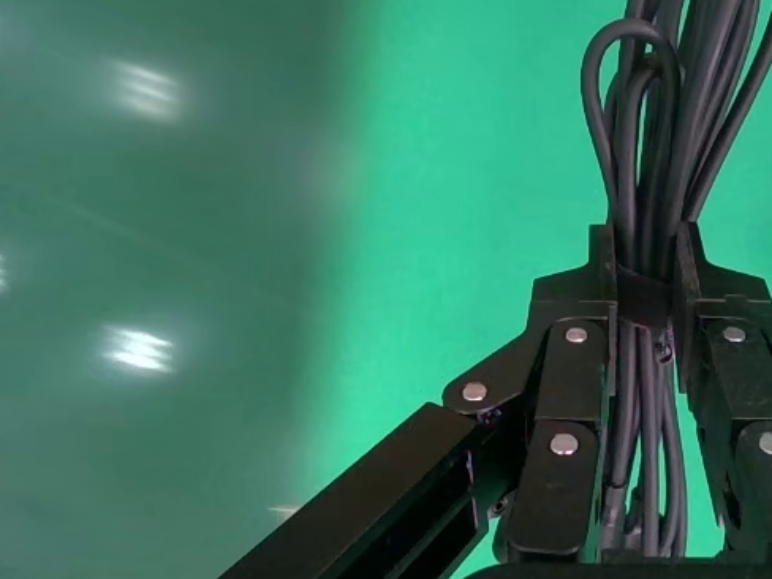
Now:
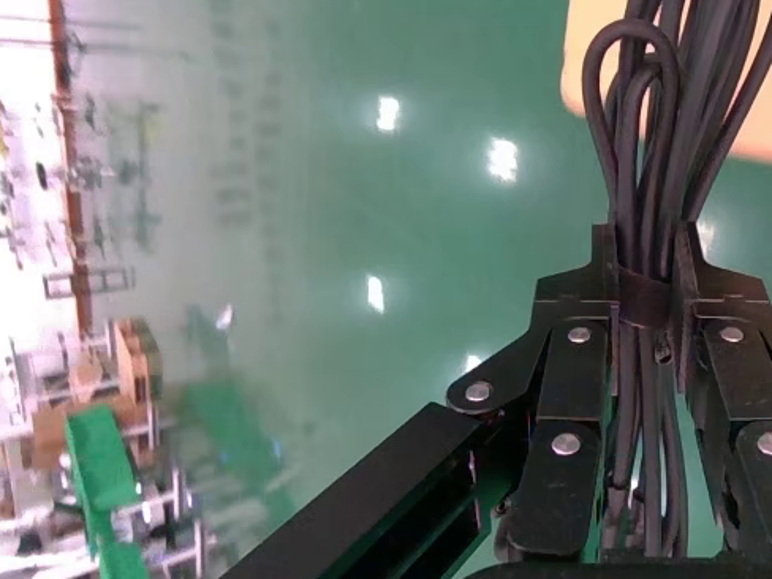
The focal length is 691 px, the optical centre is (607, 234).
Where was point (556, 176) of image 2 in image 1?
out of view
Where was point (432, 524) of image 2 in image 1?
on the gripper
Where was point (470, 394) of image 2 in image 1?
on the gripper
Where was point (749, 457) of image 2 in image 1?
on the gripper
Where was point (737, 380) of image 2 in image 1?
on the gripper
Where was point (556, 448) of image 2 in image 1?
on the gripper
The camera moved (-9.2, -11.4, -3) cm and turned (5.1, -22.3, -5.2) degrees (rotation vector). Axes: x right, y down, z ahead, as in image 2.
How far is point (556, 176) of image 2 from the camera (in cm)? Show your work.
Same point in image 1: out of view, so can't triangulate
Estimated depth ≈ 50.3 cm
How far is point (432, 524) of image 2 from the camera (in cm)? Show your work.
Same point in image 1: it moves with the camera, so can't triangulate
Estimated depth ≈ 9.2 cm
